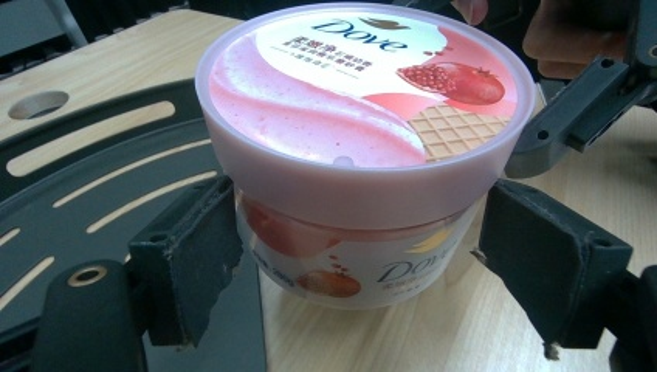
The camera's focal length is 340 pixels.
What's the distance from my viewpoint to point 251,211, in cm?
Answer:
Roughly 8.9 cm from the viewpoint.
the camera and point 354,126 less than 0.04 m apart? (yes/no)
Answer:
no
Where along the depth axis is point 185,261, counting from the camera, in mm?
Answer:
Its depth is about 70 mm.
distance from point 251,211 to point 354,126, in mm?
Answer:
My estimate is 36 mm.
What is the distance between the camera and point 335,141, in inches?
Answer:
Roughly 2.8 in from the viewpoint.
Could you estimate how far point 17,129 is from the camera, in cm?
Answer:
I'd estimate 29.1 cm.
